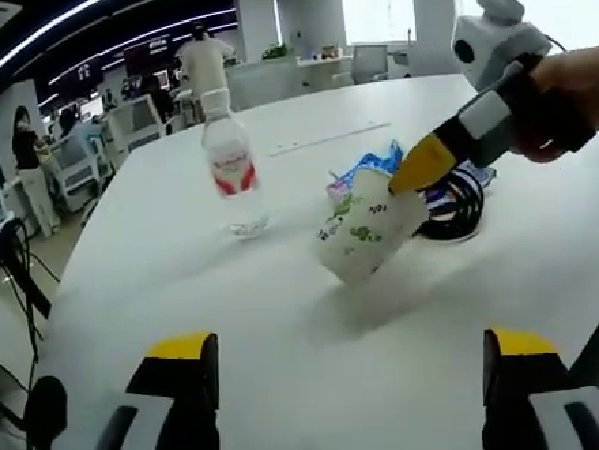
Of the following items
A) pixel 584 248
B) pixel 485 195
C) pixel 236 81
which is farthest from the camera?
pixel 236 81

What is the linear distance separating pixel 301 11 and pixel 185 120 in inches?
156.00

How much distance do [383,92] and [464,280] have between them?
926mm

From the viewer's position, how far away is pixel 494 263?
235mm

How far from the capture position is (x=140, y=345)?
243mm

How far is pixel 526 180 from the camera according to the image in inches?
13.11

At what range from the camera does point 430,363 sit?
179 mm

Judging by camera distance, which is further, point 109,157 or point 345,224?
point 109,157

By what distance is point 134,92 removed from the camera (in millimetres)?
2364

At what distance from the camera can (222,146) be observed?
290 millimetres

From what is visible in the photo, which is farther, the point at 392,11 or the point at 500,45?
the point at 392,11

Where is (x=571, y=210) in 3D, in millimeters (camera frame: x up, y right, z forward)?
(14, 358, 255)

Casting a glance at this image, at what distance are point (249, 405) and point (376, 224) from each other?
0.166 meters

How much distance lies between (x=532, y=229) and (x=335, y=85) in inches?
124.29

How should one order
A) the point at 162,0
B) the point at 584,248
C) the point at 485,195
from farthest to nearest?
1. the point at 162,0
2. the point at 485,195
3. the point at 584,248

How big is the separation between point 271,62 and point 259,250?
1.622m

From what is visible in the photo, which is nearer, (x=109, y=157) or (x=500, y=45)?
(x=500, y=45)

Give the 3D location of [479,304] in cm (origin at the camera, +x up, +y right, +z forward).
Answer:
(-7.2, 15.1, 20.5)

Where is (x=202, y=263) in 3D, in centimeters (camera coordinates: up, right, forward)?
(-4.7, -11.9, 33.4)

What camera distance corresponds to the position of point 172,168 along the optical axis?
65.9 cm

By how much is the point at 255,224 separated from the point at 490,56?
0.993 ft

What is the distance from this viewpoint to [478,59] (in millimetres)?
165

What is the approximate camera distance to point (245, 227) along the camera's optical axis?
348 mm
